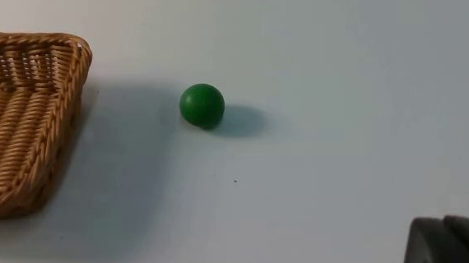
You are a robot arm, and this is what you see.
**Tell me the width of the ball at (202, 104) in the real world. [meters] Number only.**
0.044

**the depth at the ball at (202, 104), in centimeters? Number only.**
47.5

